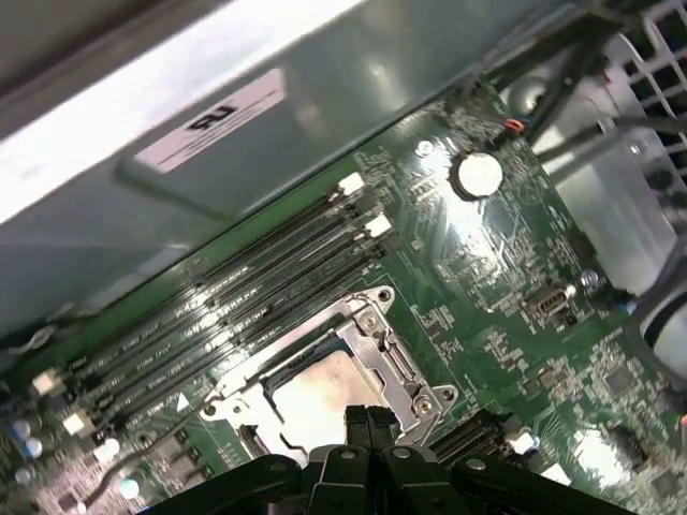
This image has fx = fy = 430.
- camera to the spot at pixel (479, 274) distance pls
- 199 mm from the camera.
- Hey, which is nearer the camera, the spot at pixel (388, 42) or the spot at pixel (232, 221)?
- Should be the spot at pixel (388, 42).
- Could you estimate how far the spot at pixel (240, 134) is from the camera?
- It's 94 mm away.
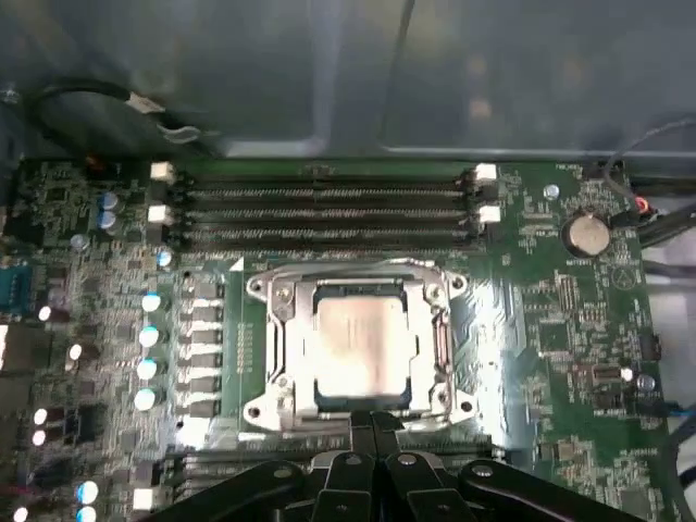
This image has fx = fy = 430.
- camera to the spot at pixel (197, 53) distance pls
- 144 mm from the camera.
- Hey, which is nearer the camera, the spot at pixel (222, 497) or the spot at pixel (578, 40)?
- Should be the spot at pixel (222, 497).
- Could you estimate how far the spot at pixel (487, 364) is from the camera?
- It's 199 mm away.
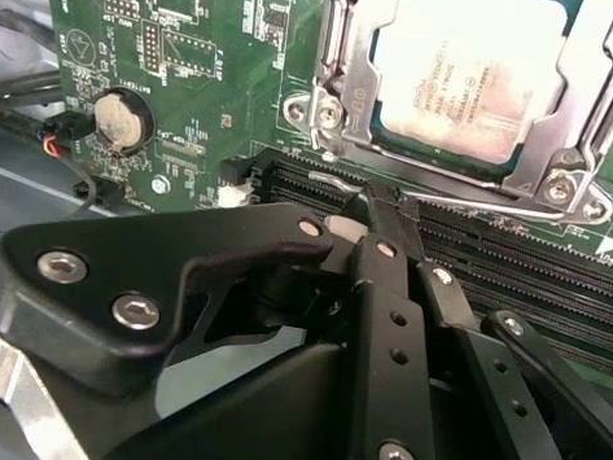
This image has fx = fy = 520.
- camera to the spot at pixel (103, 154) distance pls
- 212 mm from the camera.
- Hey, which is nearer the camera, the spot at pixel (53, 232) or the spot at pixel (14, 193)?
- Should be the spot at pixel (53, 232).
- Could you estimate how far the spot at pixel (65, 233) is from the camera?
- It's 78 mm away.
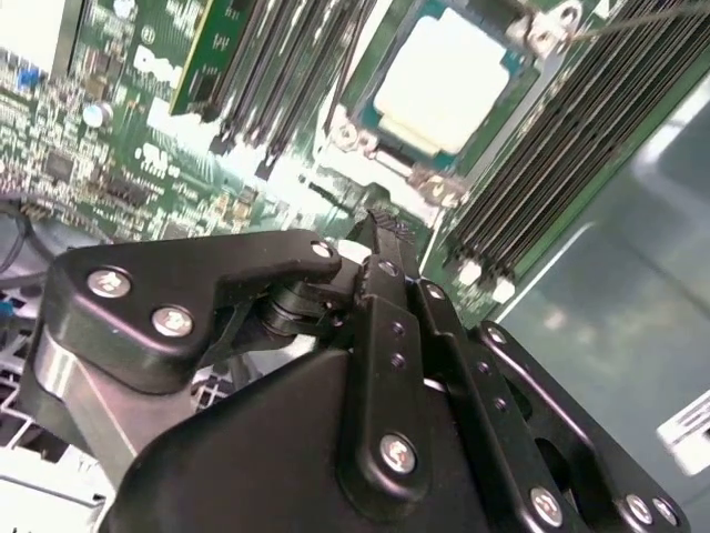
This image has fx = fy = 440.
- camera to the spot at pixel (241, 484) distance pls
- 54 mm from the camera.
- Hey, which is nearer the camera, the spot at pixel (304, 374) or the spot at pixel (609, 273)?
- Should be the spot at pixel (304, 374).
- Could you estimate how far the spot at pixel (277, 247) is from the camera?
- It's 105 mm away.
